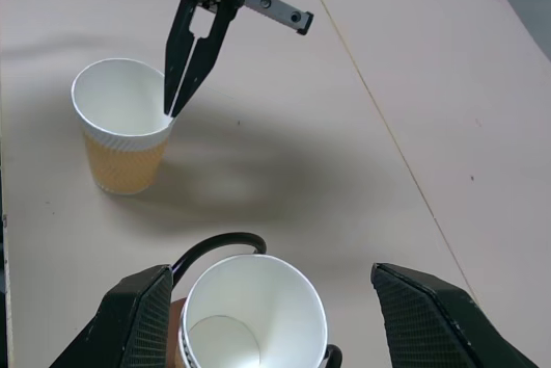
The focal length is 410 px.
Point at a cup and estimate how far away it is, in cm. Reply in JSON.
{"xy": [117, 92], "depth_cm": 31.1}
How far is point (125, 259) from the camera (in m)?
0.319
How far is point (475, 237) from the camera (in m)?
0.429
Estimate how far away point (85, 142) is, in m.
0.289
